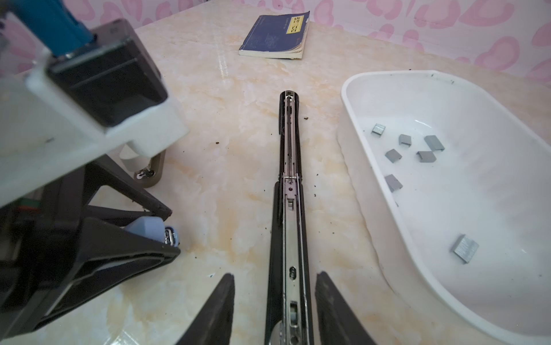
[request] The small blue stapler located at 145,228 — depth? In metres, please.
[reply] Maybe 0.151 metres.
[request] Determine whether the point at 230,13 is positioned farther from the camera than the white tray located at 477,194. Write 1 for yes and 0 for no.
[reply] 1
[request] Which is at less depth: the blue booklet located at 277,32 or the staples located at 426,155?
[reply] I'd say the staples.
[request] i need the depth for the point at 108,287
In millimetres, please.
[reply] Close to 125 millimetres.
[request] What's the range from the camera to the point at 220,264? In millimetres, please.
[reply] Roughly 176 millimetres from the viewpoint.
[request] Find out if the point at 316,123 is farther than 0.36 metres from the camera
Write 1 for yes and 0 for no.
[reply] 0
